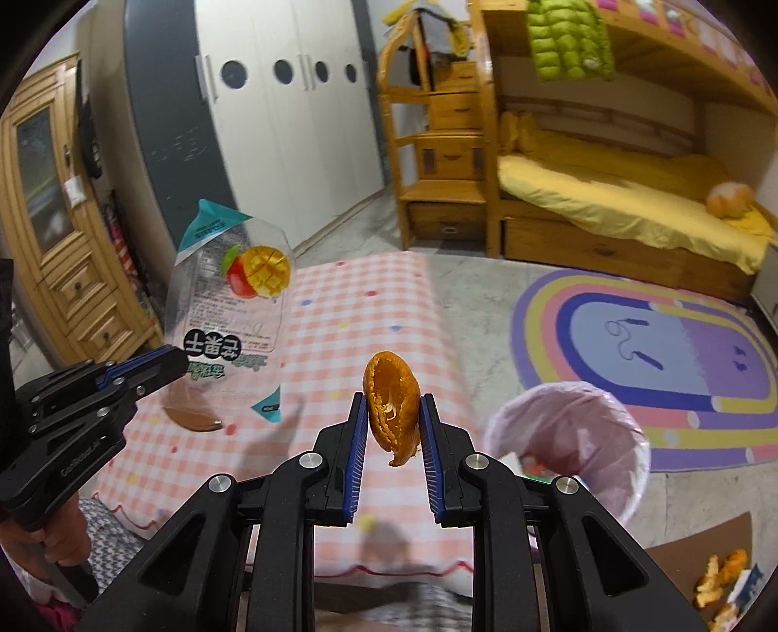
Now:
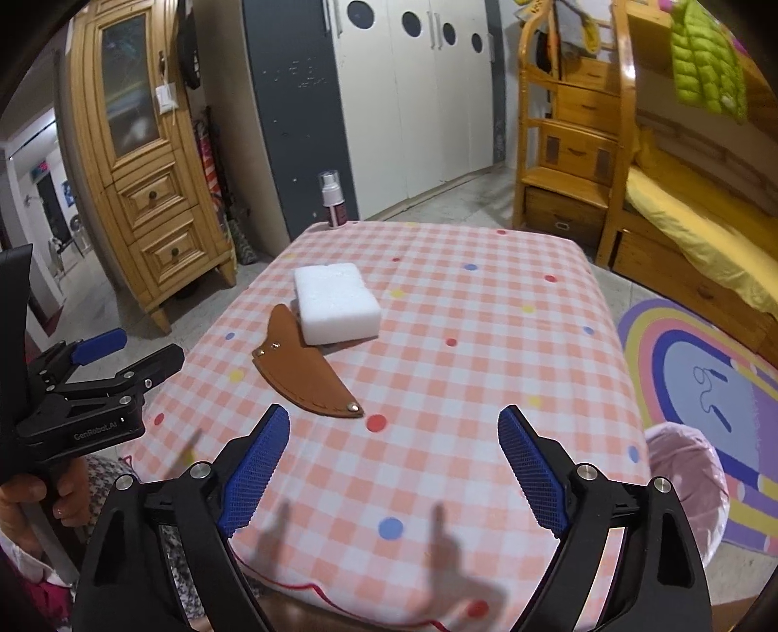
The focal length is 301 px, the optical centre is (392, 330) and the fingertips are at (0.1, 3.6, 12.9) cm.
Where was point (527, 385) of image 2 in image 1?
[330, 384]
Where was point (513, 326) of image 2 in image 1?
[329, 342]
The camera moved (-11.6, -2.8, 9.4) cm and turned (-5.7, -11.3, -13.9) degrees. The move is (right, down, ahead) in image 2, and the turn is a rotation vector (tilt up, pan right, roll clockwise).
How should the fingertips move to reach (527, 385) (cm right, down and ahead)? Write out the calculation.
In image 1: (330, 384)
Lens distortion: too large to triangulate
Estimated depth ≈ 21.6 cm
Right of the camera ≈ 10.5 cm
Down from the camera ≈ 4.3 cm
Offset = (right, down, depth) - fingertips = (10.5, 4.3, 21.6) - (0.1, 3.6, 12.9) = (10.4, 0.7, 8.7) cm
Would closing now pinch that exact spot? no
